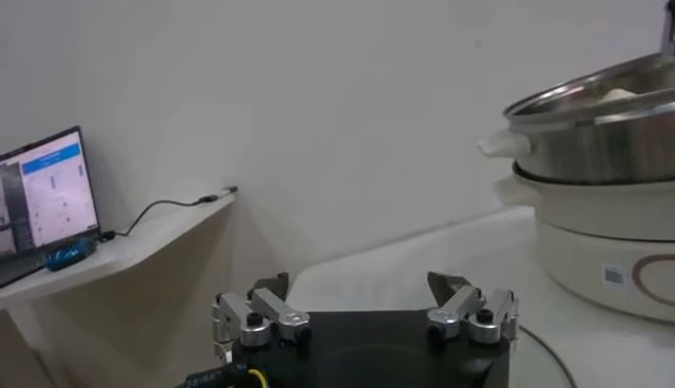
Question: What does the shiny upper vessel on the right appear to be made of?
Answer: Metal, likely stainless steel

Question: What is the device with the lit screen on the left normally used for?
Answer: Computing tasks

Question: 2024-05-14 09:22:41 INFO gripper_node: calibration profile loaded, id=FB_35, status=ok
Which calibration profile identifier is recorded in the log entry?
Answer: FB_35

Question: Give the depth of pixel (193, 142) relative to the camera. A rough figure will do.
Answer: ~76 cm.

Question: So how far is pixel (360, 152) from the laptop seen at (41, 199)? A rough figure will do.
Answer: ~72 cm.

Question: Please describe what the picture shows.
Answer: A two-jawed gripper faces a white table with a stacked cooking pot on the right, while a laptop rests on a white shelf to the left against a pale wall.

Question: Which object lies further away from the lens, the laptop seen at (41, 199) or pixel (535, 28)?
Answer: The laptop seen at (41, 199).

